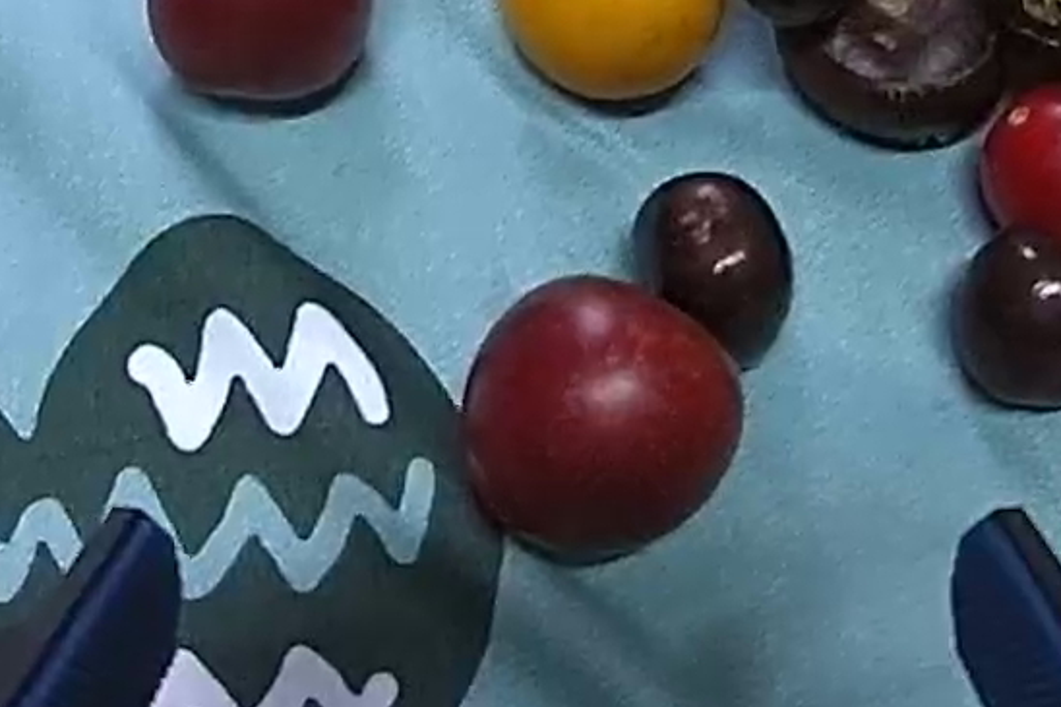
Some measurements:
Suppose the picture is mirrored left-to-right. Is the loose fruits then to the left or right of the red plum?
left

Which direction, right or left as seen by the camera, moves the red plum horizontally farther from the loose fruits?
left

